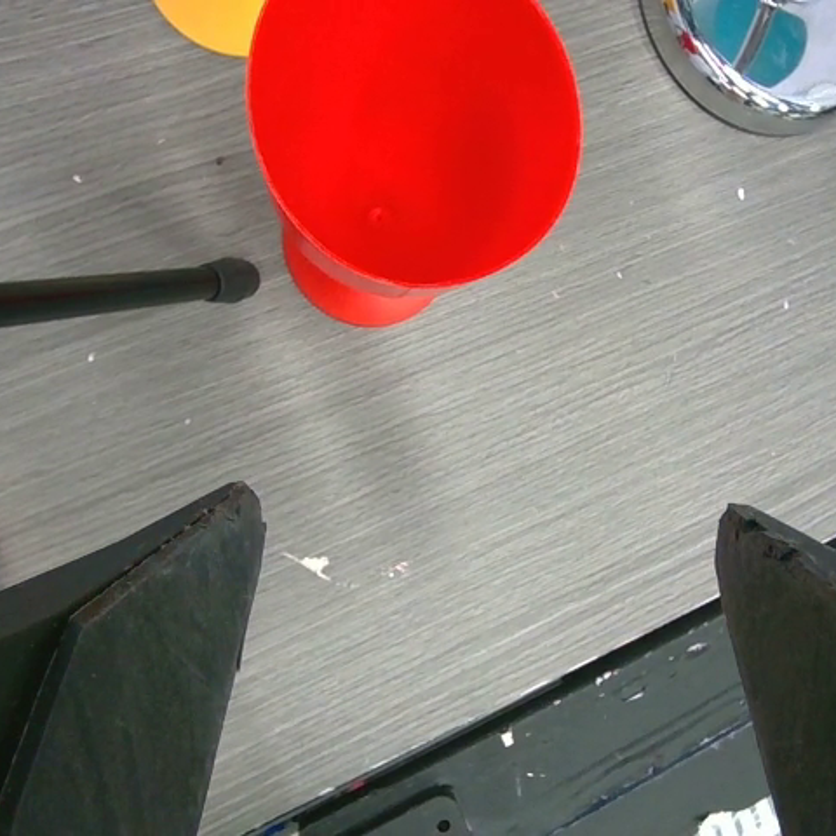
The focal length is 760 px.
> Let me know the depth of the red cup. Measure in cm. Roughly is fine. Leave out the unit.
23
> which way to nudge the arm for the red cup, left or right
left
